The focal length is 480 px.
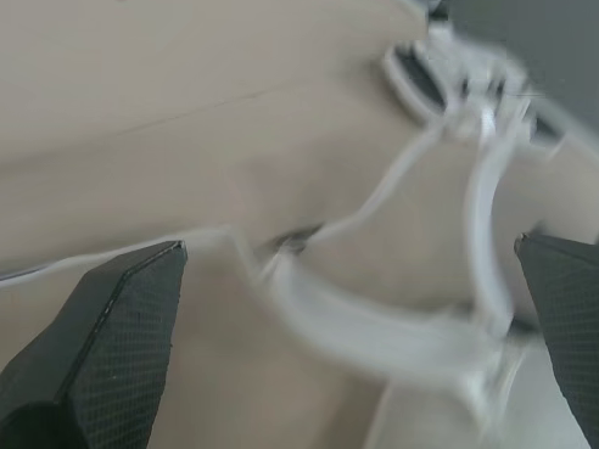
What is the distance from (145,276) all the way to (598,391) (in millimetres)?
75

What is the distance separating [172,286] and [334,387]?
109 mm

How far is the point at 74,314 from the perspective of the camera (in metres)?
0.068

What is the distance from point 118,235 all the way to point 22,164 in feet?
0.147

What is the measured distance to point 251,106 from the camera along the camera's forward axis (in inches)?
11.89

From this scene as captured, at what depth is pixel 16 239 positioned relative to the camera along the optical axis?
0.156m

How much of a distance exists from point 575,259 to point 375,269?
16.4 cm

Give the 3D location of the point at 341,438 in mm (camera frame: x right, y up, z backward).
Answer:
(15, -76, -169)

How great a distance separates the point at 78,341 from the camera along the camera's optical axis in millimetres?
62

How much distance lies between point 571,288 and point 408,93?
1.126 feet

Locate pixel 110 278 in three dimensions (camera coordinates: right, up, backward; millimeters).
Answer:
(-29, -8, -75)

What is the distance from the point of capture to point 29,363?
0.061 m

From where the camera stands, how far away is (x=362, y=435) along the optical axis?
174 millimetres

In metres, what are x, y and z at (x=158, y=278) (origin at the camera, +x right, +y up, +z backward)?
(-0.025, -0.009, -0.085)

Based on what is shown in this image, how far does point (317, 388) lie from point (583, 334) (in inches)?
4.60

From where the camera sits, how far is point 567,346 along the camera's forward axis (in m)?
0.082

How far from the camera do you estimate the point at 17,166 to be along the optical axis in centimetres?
17.8

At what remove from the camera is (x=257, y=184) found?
24.6 centimetres
